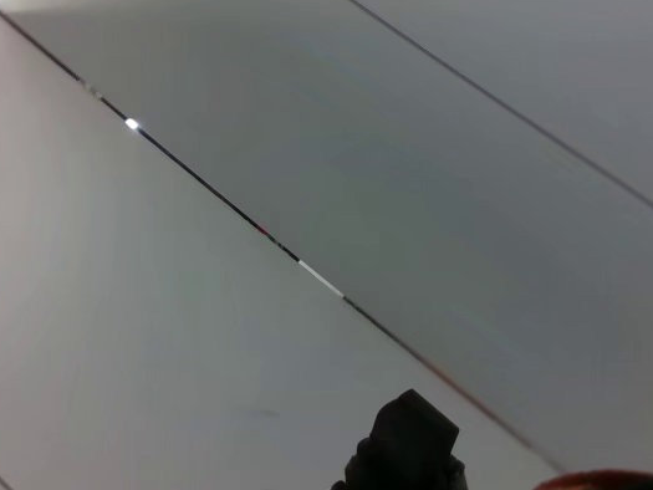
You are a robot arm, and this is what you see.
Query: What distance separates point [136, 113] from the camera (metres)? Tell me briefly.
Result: About 0.941 metres.
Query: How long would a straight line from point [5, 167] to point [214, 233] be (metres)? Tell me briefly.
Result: Straight line: 0.274 metres.
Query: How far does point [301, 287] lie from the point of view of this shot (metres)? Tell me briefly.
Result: Depth: 0.881 metres.
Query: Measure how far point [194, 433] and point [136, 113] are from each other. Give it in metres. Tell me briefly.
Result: ~0.404 metres
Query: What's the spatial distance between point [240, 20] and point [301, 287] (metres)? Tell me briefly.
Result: approx 0.321 metres
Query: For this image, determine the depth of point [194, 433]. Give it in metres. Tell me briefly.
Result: That's 0.798 metres.
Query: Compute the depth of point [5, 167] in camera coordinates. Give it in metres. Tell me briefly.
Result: That's 0.929 metres.
